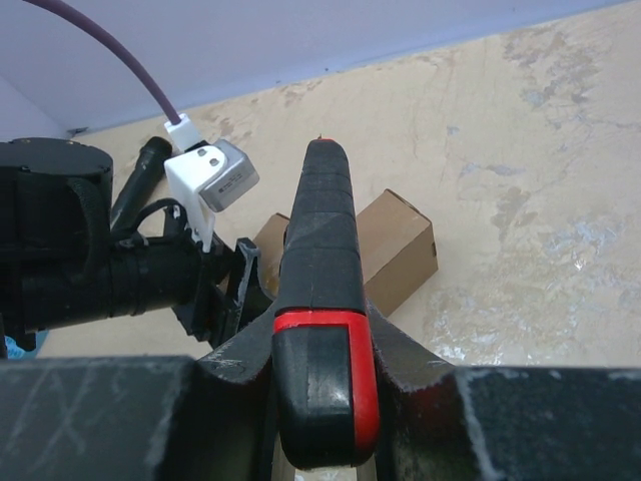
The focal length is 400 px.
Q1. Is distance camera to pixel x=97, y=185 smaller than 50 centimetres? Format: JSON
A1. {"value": true}

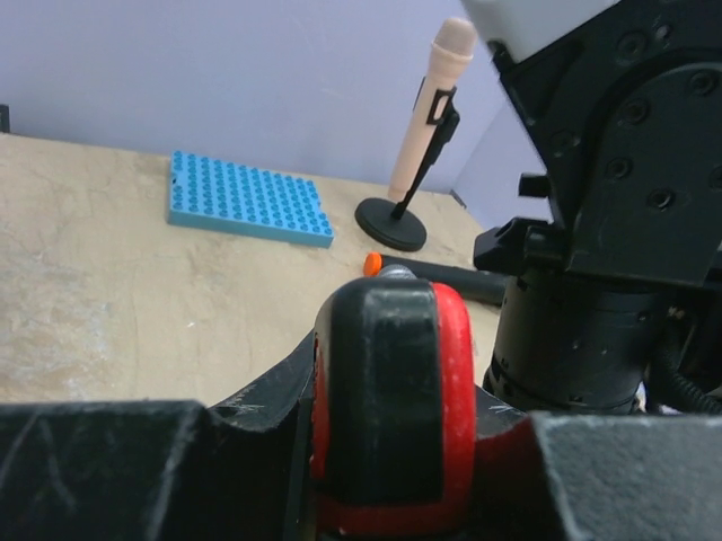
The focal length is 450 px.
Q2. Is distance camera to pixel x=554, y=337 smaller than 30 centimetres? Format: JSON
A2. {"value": true}

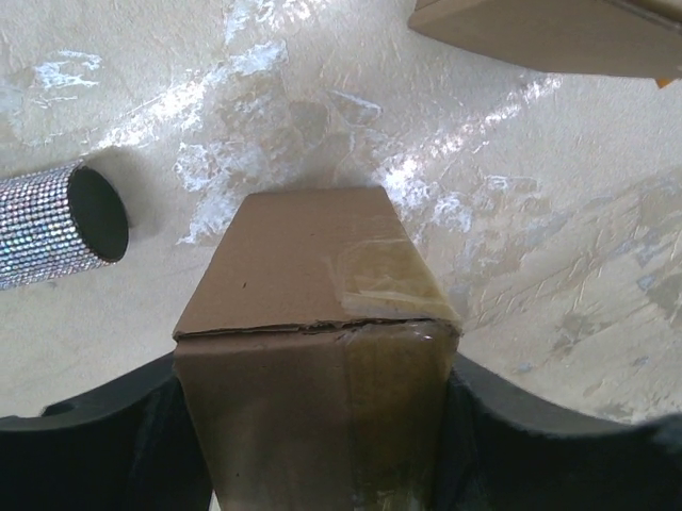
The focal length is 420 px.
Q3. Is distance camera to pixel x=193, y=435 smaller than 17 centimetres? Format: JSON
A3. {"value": true}

